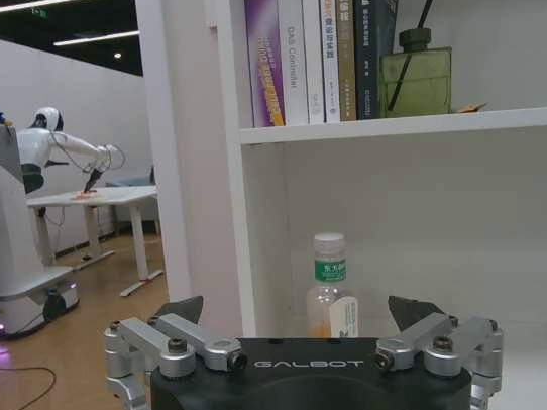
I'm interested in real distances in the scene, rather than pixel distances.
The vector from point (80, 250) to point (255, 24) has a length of 444.7 cm.
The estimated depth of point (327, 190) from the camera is 71.0 cm.
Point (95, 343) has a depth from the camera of 228.9 cm.
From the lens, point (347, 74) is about 49.0 cm away.
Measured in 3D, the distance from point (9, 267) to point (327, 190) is 240.0 cm.
